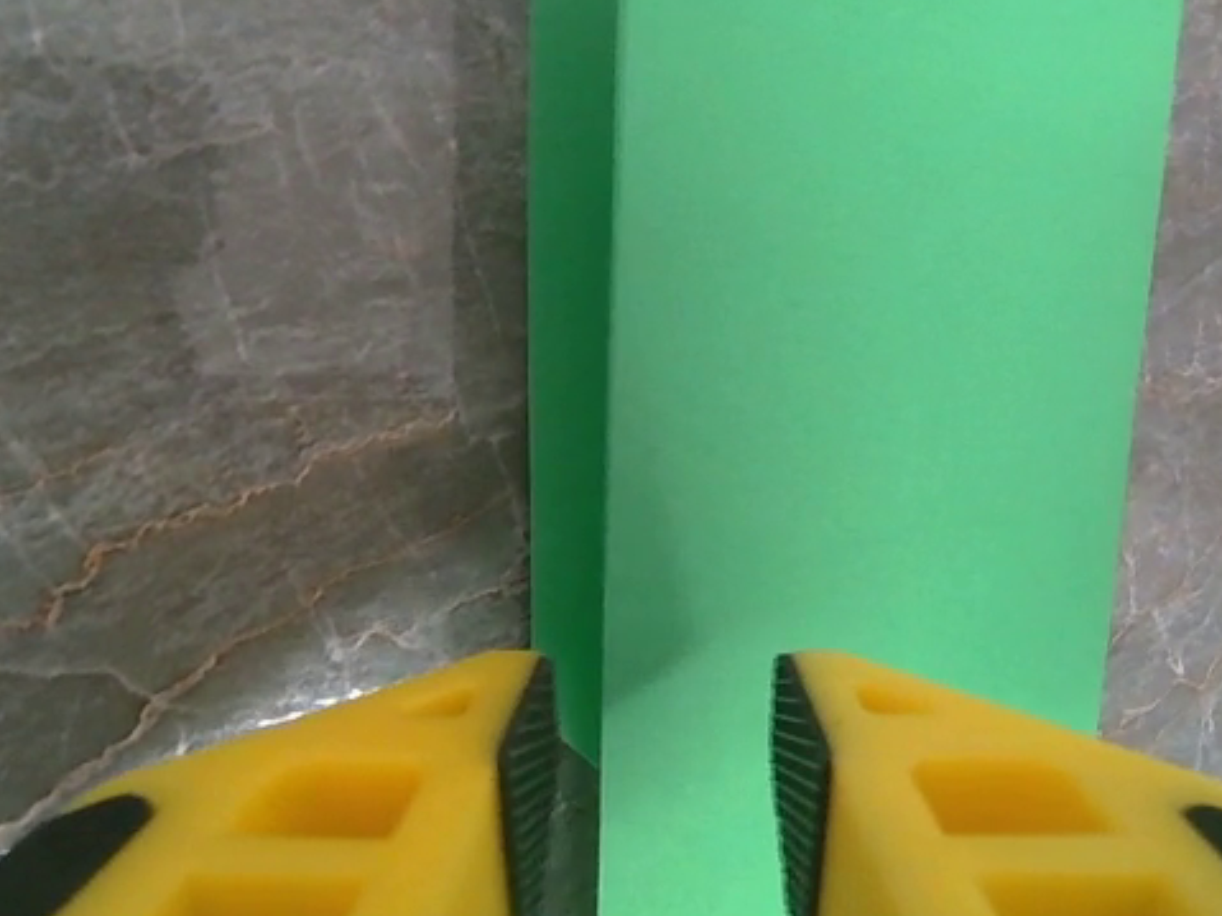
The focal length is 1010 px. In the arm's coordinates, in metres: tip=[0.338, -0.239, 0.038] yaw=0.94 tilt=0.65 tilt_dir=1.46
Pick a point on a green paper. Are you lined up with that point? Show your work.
Green paper: pixel (899, 47)
Going straight down, the gripper lands at: (611, 655)
Gap right in the image ≈ 0.037 m
Gap up in the image ≈ 0.061 m
Image right, in the arm's axes = (cos(yaw), sin(yaw)) = (cos(0.94), sin(0.94)) = (0.590, 0.808)
Image up, in the arm's axes = (-sin(yaw), cos(yaw)) = (-0.808, 0.590)
Move = gap right × image right + gap up × image up = 0.037 × (0.590, 0.808) + 0.061 × (-0.808, 0.590) = (-0.027, 0.066) m
New position = tip + move = (0.338, -0.239) + (-0.027, 0.066) = (0.311, -0.173) m
Distance to move = √((-0.027)² + 0.066²) = 0.071 m
Lined up (within 0.02 m)? 0.071 ≥ 0.02, so no
